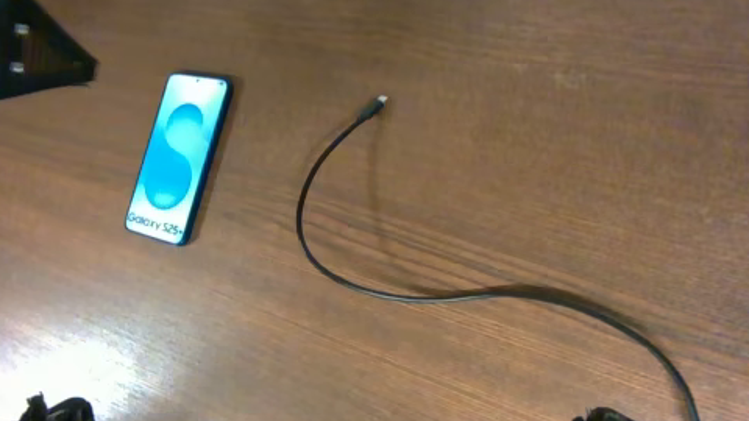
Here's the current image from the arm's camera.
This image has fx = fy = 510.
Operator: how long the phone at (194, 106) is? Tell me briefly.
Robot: The maximum extent of the phone at (194, 106) is roughly 15.9 cm.
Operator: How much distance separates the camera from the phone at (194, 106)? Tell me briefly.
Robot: The phone at (194, 106) is at a depth of 47.2 cm.
